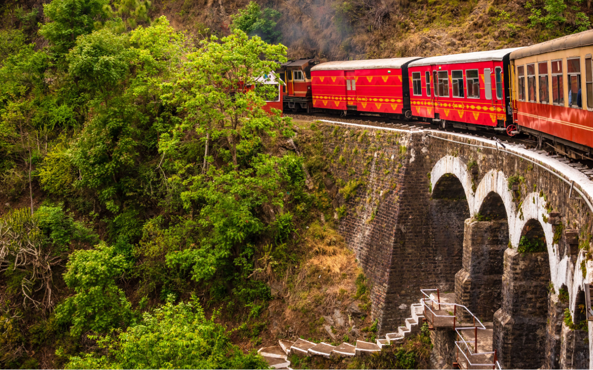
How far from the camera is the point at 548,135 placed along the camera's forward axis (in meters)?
12.8

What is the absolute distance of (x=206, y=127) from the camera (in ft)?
67.1

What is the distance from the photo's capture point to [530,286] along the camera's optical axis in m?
12.0

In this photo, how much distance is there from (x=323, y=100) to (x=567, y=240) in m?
20.1

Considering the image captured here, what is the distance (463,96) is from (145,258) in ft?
47.8

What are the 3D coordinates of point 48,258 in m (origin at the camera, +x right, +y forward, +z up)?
(-10.51, 22.80, -3.10)

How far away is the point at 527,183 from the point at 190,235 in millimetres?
14168

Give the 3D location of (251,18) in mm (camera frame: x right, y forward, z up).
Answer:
(-3187, 38156, 11754)

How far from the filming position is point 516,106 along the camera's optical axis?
15.2m

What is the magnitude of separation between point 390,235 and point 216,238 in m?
6.59

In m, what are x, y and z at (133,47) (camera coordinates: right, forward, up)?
(-7.77, 25.59, 6.51)

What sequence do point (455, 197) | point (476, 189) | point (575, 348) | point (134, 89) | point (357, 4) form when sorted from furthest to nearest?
point (357, 4) → point (134, 89) → point (455, 197) → point (476, 189) → point (575, 348)

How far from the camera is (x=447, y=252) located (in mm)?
18156

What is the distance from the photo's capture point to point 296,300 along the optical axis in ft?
64.1

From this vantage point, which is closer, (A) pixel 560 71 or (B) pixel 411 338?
(A) pixel 560 71

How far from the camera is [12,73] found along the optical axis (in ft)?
100

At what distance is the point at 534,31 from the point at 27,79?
27.2 m

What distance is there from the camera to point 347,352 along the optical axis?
55.6 feet

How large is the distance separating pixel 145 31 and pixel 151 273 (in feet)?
37.7

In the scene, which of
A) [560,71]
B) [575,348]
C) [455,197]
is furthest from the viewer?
[455,197]

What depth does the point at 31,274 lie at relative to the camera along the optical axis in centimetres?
2267

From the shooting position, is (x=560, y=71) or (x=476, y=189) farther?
(x=476, y=189)
